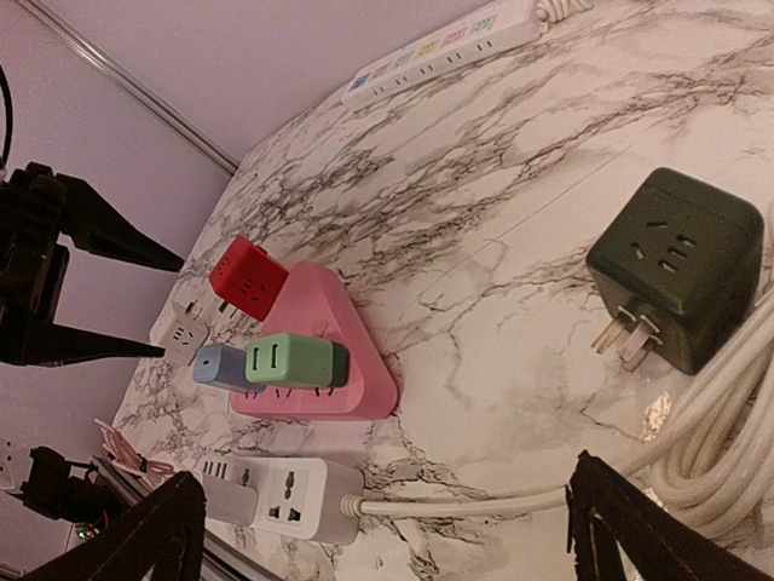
(1) What vertical direction in the picture is the long power strip @ 503,24 from the red plug cube @ 248,279, up or down? Format: JSON
Solution: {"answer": "up"}
(2) Horizontally, relative to the red plug cube @ 248,279, is the long power strip @ 503,24 left or right in the picture? Format: JSON
Solution: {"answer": "right"}
(3) Moving forward 70cm, would the gripper's fingertips go farther than the long power strip @ 503,24? Format: JSON
Solution: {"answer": true}
